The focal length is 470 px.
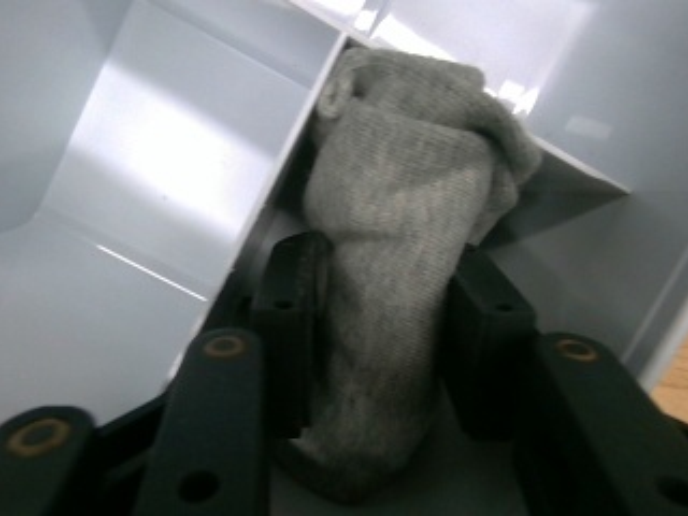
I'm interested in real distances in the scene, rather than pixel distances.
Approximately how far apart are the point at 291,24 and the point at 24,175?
81 millimetres

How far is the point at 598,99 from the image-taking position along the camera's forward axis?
4.36 inches

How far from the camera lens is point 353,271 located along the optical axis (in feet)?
0.258

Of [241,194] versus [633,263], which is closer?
[633,263]

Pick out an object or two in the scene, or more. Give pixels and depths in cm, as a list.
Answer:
- rolled grey sock (400, 216): 7.5 cm

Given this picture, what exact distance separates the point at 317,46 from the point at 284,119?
0.136 ft

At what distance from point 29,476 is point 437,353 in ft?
0.195

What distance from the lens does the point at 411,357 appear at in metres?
0.078

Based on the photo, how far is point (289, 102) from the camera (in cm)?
13.1

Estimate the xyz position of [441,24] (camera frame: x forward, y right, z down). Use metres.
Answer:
(0.131, 0.027, -0.065)

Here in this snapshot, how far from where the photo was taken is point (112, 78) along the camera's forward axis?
0.127 meters

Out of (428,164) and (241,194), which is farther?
(241,194)

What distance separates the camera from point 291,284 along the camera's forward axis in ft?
0.236

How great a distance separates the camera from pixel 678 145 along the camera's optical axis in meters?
0.080

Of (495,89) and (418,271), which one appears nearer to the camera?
(418,271)

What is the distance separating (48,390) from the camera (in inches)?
2.94

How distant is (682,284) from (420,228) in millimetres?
38

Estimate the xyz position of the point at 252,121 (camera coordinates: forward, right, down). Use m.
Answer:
(0.131, -0.026, -0.038)
